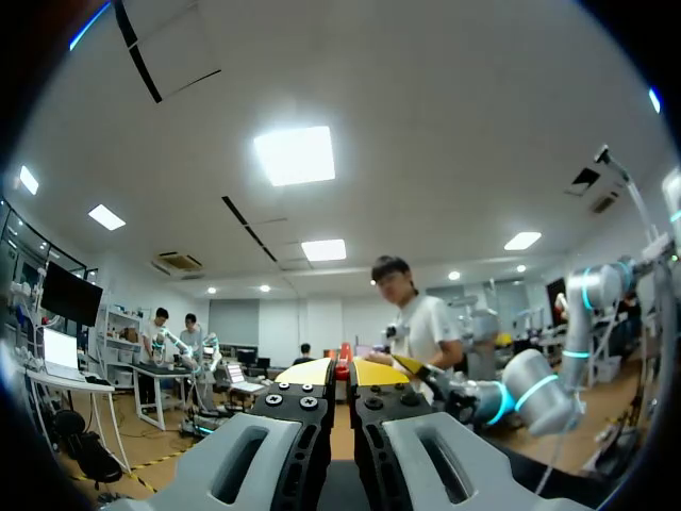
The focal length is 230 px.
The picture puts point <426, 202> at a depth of 241 centimeters.
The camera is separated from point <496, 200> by 231 centimeters.
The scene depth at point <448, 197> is 231 centimeters.
